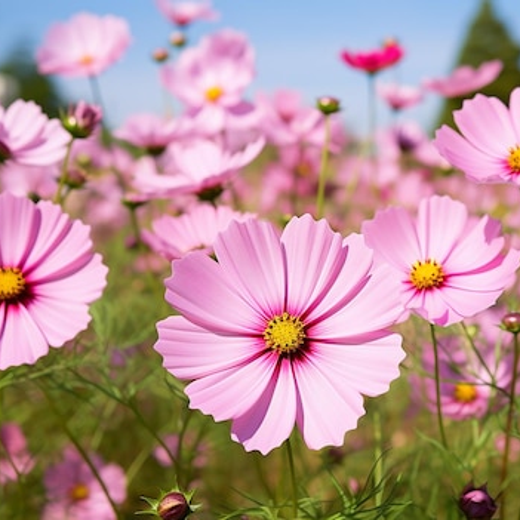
distance camera the cosmos blossom facing camera at (282, 331)
(Unit: m) Digits only.
Answer:
0.320
distance camera the spot at (461, 268)
(Unit: m) Digits only.
Answer:
0.368
distance camera the spot at (283, 360)
(Unit: m) Digits only.
Answer:
0.324
